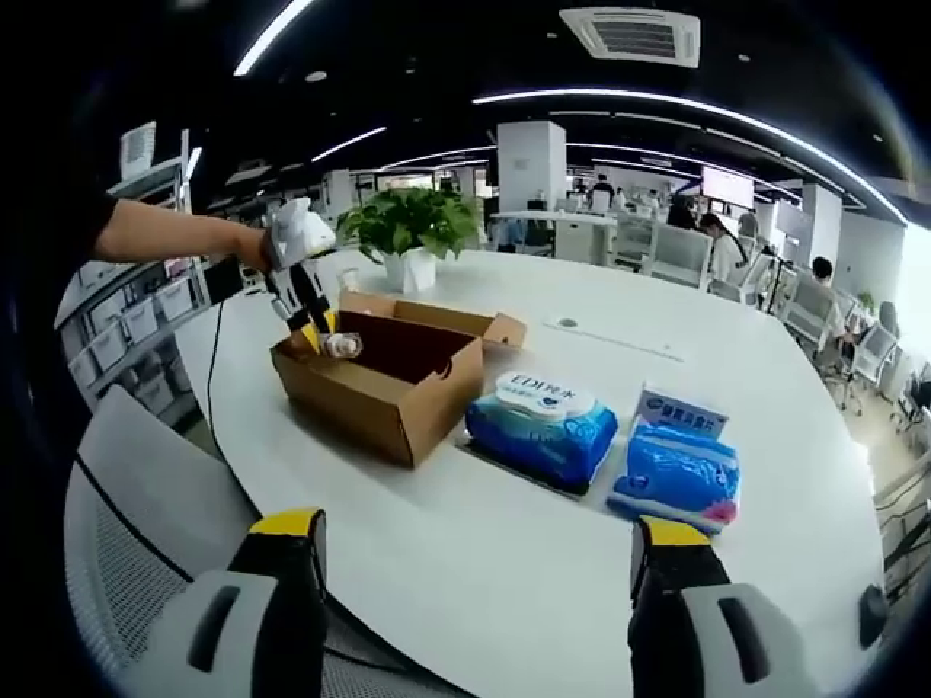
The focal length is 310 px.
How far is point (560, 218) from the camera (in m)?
2.926
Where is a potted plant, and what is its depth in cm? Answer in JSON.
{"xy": [405, 229], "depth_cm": 65.9}
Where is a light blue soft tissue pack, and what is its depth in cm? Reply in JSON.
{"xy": [538, 425], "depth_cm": 28.5}
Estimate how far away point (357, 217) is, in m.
0.686
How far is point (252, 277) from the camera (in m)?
3.836
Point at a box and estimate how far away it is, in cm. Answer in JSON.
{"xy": [415, 396], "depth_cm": 28.6}
